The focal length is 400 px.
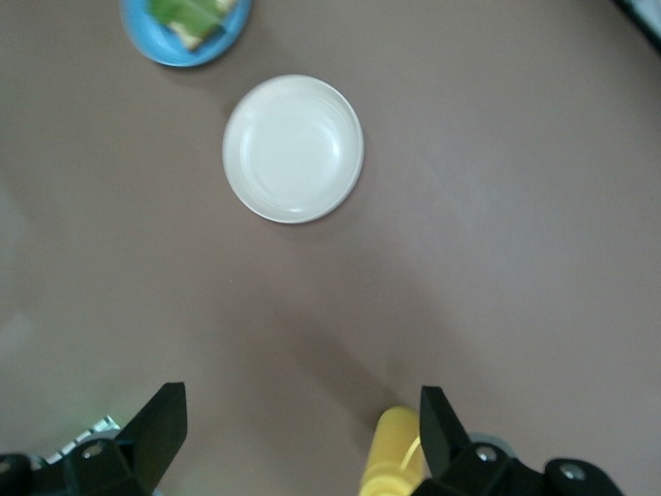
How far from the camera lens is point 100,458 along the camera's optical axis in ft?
0.338

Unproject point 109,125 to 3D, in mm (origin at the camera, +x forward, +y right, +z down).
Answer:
(638, -359, -200)

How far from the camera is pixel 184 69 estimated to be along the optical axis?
60.2 cm

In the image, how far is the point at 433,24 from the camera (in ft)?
1.704

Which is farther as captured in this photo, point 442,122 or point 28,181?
point 28,181

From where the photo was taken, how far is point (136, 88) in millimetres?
623

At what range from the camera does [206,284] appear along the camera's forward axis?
0.610 m

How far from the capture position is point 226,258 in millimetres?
600

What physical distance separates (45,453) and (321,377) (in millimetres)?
534

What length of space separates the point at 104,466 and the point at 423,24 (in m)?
0.577

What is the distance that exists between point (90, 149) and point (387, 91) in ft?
1.597

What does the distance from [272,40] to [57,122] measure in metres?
0.395

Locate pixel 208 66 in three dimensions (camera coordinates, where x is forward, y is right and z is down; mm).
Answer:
(593, -186, -273)

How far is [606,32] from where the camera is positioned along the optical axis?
1.561 ft

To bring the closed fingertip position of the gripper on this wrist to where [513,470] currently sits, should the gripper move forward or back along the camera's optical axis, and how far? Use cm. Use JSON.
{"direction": "back", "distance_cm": 6.3}

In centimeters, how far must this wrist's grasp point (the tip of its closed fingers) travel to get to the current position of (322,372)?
42.4

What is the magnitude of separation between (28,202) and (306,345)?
545mm

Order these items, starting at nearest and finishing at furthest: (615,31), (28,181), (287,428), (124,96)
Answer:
(615,31) < (287,428) < (124,96) < (28,181)

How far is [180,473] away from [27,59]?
73.4 cm

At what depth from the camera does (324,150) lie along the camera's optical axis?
55.3 cm

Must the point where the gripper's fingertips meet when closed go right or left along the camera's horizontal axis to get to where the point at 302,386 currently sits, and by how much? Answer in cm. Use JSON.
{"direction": "left", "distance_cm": 3.4}

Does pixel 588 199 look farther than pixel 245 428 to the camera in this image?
No

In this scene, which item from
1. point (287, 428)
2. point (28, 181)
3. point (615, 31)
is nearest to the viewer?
point (615, 31)

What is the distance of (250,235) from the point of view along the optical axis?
589 mm

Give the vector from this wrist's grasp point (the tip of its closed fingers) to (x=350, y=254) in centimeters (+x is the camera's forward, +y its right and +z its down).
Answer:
(39.1, 3.5, -5.3)

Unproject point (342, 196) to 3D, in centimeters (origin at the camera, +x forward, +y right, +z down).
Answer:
(53.6, 1.2, -7.1)
